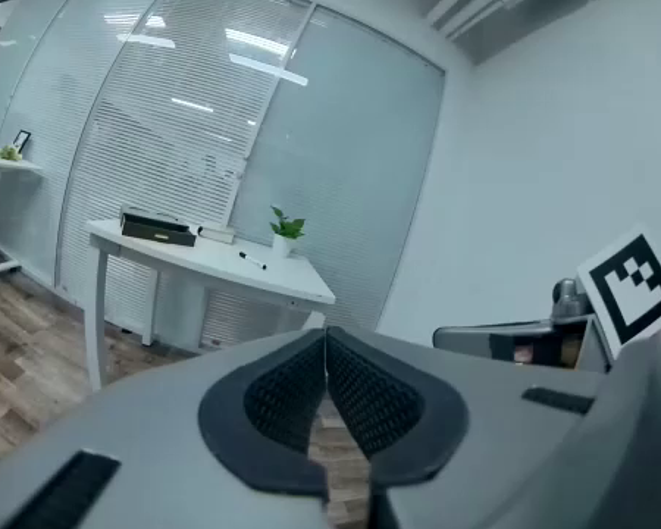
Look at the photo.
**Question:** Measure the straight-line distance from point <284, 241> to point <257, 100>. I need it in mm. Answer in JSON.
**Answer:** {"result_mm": 827}

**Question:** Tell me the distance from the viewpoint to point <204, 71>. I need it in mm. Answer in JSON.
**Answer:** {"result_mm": 866}

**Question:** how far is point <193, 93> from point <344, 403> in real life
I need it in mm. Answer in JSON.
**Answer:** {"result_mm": 1499}

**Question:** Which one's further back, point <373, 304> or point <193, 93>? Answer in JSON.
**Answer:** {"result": "point <373, 304>"}

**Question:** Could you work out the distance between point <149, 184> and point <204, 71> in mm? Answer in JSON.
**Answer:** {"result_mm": 736}

